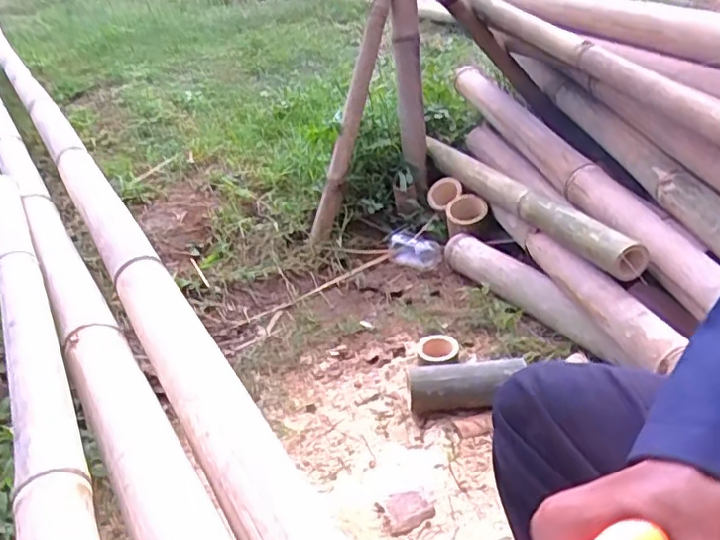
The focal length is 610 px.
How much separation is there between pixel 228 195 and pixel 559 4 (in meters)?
0.762

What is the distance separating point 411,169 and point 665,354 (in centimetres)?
69.1

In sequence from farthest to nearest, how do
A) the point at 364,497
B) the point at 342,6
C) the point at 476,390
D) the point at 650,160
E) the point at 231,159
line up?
1. the point at 342,6
2. the point at 231,159
3. the point at 650,160
4. the point at 476,390
5. the point at 364,497

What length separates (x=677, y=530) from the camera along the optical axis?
0.246 m

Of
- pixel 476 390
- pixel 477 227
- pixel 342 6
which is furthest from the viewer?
pixel 342 6

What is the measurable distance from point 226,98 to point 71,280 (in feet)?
3.369

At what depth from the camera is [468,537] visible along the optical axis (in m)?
0.671

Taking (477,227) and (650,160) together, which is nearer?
(650,160)

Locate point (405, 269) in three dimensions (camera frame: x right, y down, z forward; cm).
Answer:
(8.7, -0.1, 118.3)

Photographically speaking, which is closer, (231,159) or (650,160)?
(650,160)

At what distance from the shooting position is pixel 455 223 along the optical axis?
3.777 feet

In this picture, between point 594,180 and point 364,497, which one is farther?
point 594,180

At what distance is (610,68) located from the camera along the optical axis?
94.5 centimetres

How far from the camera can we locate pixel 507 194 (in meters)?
1.067

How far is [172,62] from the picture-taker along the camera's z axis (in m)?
2.185

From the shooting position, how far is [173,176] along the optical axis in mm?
1466

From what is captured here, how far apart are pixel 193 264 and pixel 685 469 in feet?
3.404

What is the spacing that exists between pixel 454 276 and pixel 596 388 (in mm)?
633

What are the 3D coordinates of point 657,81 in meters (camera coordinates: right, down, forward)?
(0.437, -0.276, 0.897)

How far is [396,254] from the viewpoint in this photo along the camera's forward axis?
3.945 feet

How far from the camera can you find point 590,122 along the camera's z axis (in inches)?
44.73

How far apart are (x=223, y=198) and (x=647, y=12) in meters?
0.887

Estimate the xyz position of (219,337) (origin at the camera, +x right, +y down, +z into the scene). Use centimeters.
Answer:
(-24.4, 11.8, 105.9)
